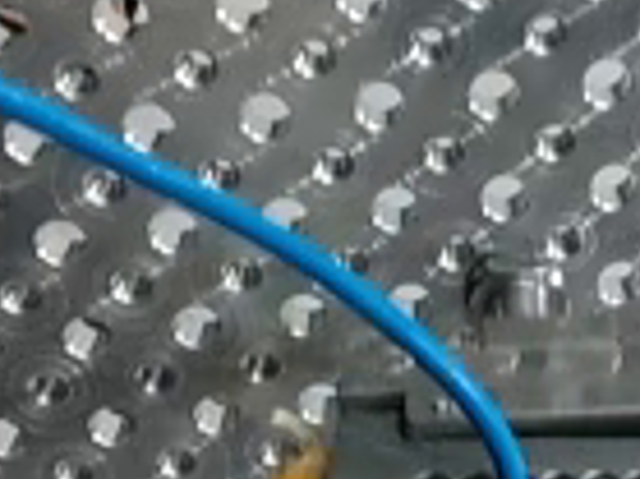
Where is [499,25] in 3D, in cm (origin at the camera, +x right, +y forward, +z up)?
(3.1, 23.7, 3.7)

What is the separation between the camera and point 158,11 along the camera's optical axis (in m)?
0.241

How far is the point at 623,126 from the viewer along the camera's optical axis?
9.56 inches

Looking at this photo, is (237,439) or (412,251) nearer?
(412,251)

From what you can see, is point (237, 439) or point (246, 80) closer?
point (246, 80)

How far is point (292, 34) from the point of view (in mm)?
241

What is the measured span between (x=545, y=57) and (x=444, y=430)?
0.421 ft

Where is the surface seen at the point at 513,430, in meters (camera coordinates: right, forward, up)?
(0.017, 0.122, -0.017)

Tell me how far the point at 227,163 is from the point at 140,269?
27mm

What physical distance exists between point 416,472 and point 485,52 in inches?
5.19

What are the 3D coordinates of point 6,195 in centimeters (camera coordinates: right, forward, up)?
(-5.4, 25.8, 0.7)

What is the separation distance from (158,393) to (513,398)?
0.521 feet

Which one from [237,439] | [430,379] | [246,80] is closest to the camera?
[430,379]

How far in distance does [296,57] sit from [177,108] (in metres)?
0.023

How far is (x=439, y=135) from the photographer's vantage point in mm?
247

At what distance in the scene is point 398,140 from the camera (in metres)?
0.248

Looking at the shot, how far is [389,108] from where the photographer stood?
0.245 meters

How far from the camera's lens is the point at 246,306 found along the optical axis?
26.5cm

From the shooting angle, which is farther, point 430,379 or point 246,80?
point 246,80

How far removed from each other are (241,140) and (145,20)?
26 millimetres

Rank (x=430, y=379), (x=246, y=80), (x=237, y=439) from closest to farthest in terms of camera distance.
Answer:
(x=430, y=379)
(x=246, y=80)
(x=237, y=439)

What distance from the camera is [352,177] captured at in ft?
0.825

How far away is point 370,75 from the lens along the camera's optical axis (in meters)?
0.243
